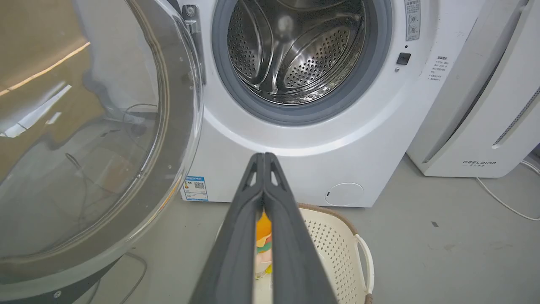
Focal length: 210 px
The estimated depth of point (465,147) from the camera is 698 mm.
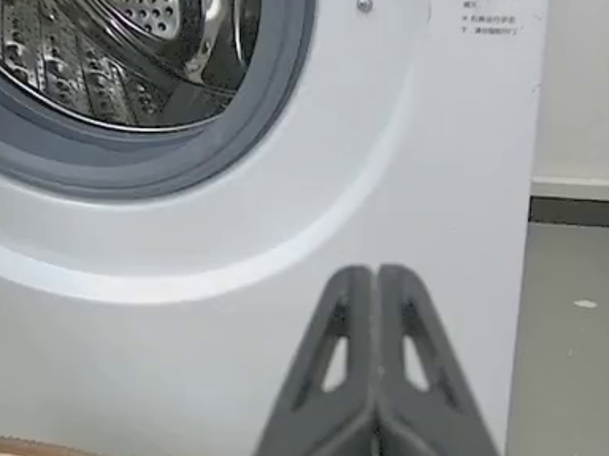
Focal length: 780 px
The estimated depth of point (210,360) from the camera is 611 mm.
